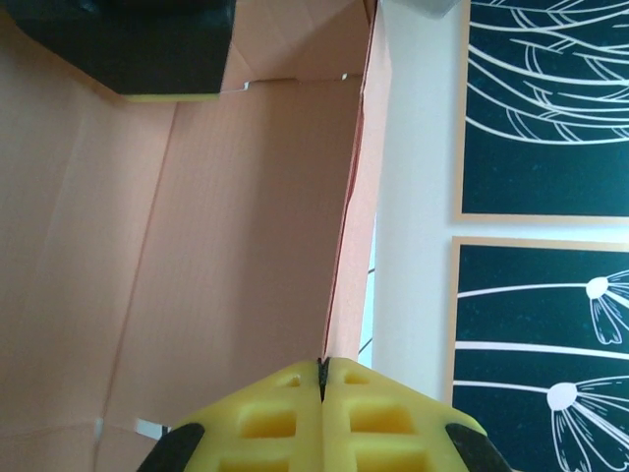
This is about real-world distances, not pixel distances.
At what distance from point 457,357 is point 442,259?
14.2 cm

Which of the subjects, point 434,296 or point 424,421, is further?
point 434,296

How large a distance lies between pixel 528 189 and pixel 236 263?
0.469m

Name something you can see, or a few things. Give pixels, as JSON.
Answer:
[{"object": "raised side wall", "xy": [356, 247]}]

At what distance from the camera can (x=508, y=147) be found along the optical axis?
1.690 ft

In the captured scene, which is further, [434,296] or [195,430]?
[434,296]

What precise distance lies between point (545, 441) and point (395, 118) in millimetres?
488

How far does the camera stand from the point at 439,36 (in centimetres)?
54.0

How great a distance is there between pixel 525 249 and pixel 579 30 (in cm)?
28.0

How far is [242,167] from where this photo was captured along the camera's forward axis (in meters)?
0.177

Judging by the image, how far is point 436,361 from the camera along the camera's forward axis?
0.562 meters

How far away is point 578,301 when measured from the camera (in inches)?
19.38

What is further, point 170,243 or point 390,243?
point 390,243

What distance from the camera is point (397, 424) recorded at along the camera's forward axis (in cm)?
7.0

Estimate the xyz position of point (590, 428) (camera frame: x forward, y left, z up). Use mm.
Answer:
(494, -355, -241)

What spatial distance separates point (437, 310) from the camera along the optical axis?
1.830 ft

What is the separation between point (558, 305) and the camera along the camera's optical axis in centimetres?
50.1

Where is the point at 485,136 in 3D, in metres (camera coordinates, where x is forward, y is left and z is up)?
(0.525, -0.232, 0.141)
